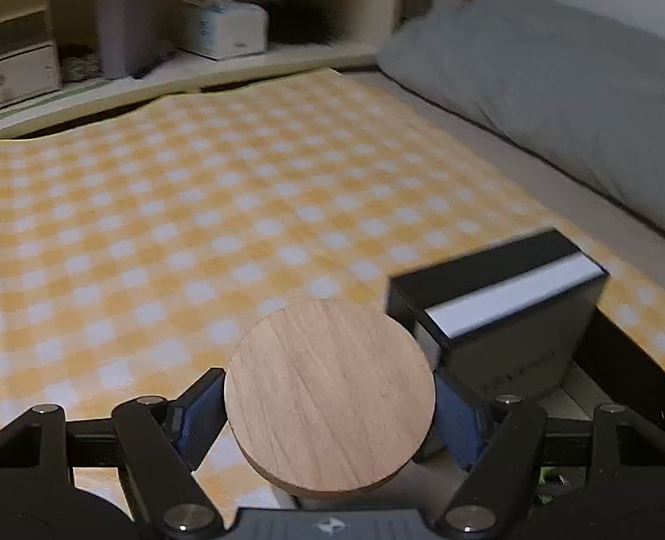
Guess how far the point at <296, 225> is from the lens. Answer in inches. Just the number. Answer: 15.8
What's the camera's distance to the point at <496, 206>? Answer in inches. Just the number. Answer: 17.9
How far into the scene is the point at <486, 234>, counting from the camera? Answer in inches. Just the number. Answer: 16.3
